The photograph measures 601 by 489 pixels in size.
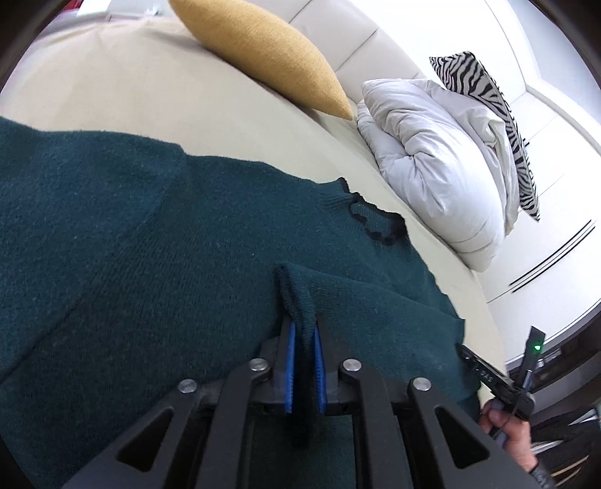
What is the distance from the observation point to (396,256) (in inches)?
9.33

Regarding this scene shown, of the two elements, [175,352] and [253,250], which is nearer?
[175,352]

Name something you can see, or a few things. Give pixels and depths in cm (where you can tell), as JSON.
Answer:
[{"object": "zebra-print pillow", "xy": [484, 98]}, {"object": "dark teal knit sweater", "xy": [169, 245], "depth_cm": 9.0}, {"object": "cream bed", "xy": [131, 94]}, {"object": "white folded duvet", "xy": [431, 150], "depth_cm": 37.0}, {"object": "mustard cushion", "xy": [262, 49]}]

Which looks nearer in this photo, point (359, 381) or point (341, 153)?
point (359, 381)

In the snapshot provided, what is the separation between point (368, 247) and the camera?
205mm

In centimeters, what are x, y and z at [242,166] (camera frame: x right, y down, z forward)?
(-3.8, -6.1, 14.0)

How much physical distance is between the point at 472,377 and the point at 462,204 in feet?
1.104

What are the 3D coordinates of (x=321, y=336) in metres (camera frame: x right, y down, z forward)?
(0.009, 0.034, 0.099)

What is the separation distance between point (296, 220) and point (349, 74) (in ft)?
4.933

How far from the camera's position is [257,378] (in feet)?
0.233

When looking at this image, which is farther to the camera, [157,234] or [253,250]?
[253,250]

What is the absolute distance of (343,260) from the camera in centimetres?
16.6

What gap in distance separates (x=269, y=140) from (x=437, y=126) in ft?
1.362

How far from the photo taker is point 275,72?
292 mm

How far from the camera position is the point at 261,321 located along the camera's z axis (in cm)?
10.6

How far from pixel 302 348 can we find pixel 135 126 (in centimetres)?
16.5

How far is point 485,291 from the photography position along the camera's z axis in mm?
1294

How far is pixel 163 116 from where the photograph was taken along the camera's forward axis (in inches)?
4.76
